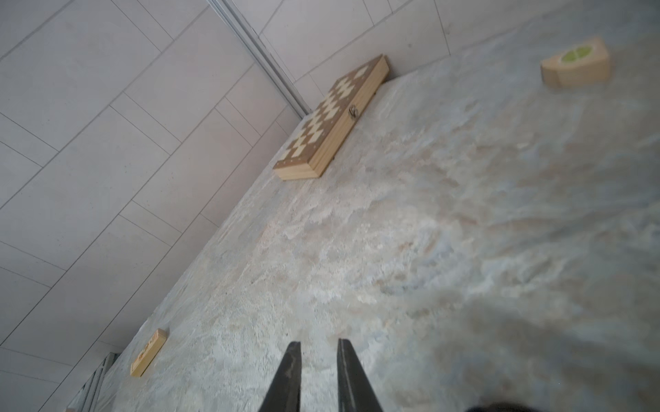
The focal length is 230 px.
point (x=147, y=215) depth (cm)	52.3
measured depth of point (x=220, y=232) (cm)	51.7
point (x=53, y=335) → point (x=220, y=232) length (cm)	37.7
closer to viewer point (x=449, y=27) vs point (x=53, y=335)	point (x=449, y=27)
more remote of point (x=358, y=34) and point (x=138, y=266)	point (x=138, y=266)
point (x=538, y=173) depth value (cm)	15.0
